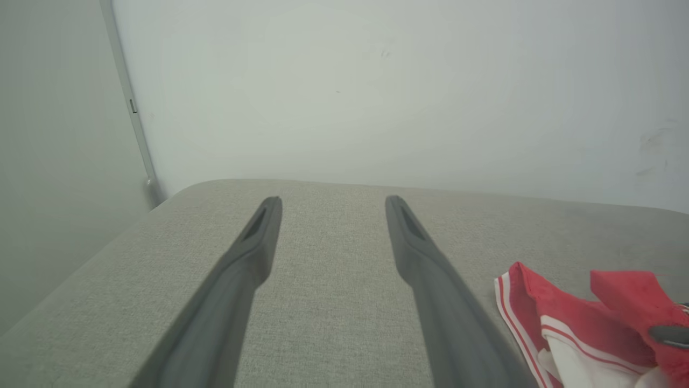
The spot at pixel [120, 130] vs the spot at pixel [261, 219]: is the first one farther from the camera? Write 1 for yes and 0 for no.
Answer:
1
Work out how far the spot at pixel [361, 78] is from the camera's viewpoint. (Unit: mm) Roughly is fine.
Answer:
approx. 634 mm
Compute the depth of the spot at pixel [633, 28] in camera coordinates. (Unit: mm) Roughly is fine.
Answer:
approx. 551 mm
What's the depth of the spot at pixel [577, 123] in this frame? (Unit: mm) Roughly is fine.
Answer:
approx. 646 mm
